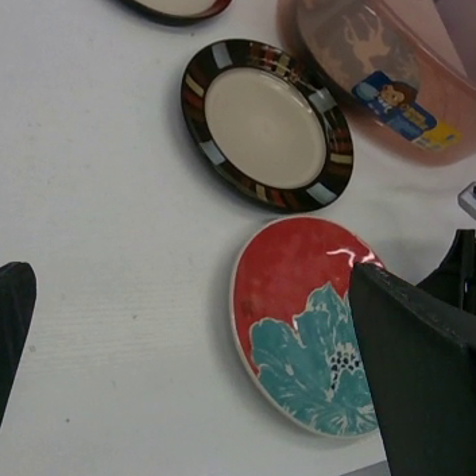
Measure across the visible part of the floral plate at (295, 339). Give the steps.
Real size ≈ 20.0 cm
Opposite edges: (302, 427), (307, 218)
Size in the image = √((307 - 302)² + (427 - 218)²) = 209 px
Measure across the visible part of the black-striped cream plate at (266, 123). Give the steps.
Real size ≈ 21.8 cm
Opposite edges: (195, 54), (337, 197)
Size in the image = √((337 - 195)² + (197 - 54)²) = 202 px
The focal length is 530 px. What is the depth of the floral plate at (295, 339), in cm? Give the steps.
Distance from the camera = focal length × real size / size in the image = 530 × 20.0 / 209 = 50.7 cm
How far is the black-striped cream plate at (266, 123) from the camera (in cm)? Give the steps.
Distance from the camera = focal length × real size / size in the image = 530 × 21.8 / 202 = 57.2 cm
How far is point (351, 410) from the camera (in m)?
0.48
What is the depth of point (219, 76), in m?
0.58
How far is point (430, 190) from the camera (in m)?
0.69
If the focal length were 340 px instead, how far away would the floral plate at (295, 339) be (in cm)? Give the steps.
Distance from the camera = focal length × real size / size in the image = 340 × 20.0 / 209 = 32.5 cm
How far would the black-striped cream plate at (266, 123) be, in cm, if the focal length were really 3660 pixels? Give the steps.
Distance from the camera = focal length × real size / size in the image = 3660 × 21.8 / 202 = 395.0 cm
